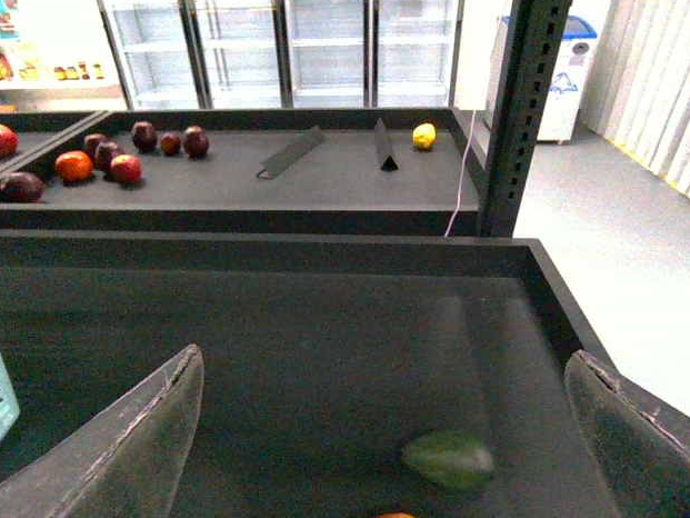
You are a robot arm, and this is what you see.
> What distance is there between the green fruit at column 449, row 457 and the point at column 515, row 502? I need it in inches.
3.3 inches
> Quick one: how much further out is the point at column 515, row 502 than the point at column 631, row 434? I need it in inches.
14.7 inches
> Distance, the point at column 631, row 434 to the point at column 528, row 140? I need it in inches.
26.9 inches
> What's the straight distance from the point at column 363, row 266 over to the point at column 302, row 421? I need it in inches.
13.0 inches
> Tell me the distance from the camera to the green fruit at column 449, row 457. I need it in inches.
17.9 inches
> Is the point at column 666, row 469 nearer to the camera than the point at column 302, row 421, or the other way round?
the point at column 666, row 469
